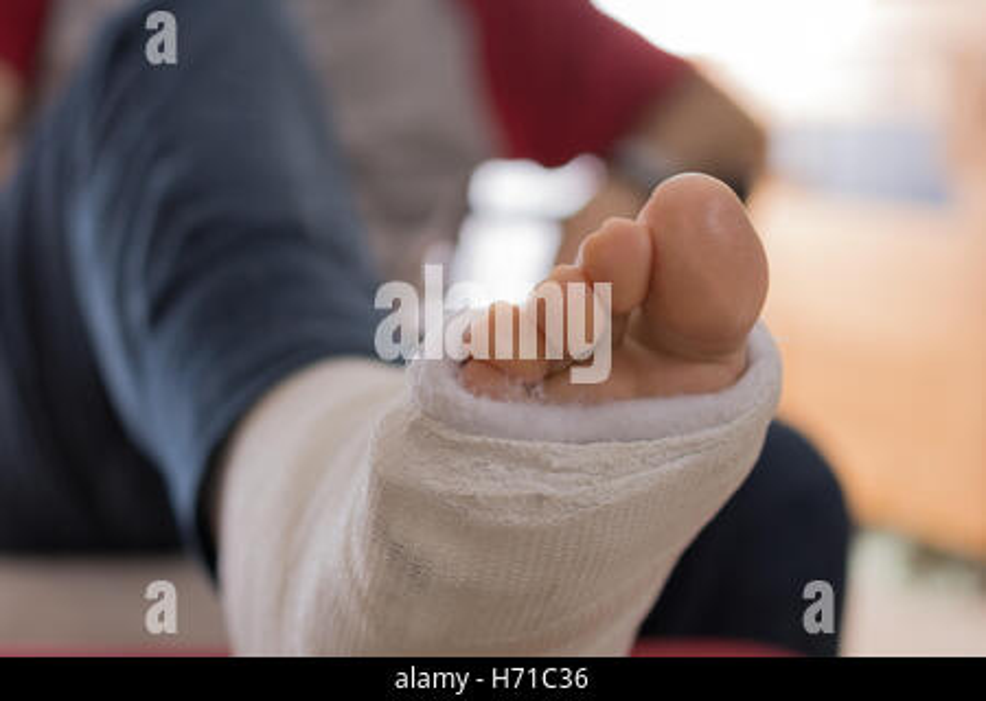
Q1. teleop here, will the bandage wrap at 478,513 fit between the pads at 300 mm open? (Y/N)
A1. Y

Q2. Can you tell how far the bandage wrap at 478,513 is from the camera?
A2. Looks like 548 mm.

